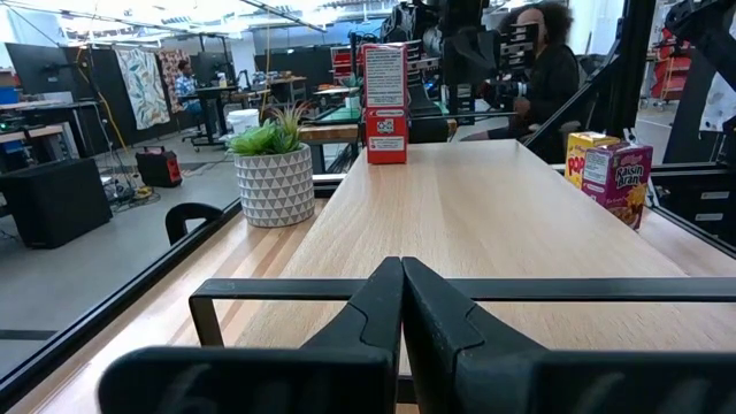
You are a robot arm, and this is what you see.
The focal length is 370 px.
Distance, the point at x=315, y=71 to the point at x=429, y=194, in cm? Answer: Around 492 cm.
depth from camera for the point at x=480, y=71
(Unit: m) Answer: The point at x=480, y=71 sits about 0.44 m away.
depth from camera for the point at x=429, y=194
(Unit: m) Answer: Roughly 0.31 m from the viewpoint.
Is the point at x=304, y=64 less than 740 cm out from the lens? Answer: yes
